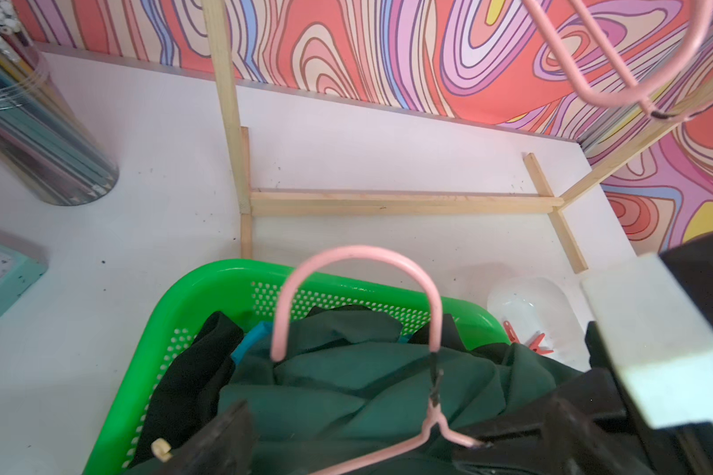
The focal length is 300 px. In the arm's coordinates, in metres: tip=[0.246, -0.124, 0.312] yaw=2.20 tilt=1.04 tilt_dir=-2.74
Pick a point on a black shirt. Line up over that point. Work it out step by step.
Black shirt: at (189, 378)
Where the gripper would land: (322, 426)
Gap right in the picture: about -0.112 m
Gap up in the picture: about 0.036 m
Picture right, in the arm's axes = (cos(yaw), sin(yaw)) = (cos(2.20), sin(2.20)) = (-0.589, 0.808)
Picture up, in the arm's axes = (-sin(yaw), cos(yaw)) = (-0.808, -0.589)
Move = gap right * picture right + gap up * picture up = -0.112 * (-0.589, 0.808) + 0.036 * (-0.808, -0.589) = (0.037, -0.112) m
Goal = tip + move = (0.246, -0.124) + (0.037, -0.112) = (0.283, -0.236) m
Distance to move = sqrt(0.037^2 + (-0.112)^2) = 0.118 m
Lined up to begin with (within 0.02 m)? 0.118 >= 0.02, so no
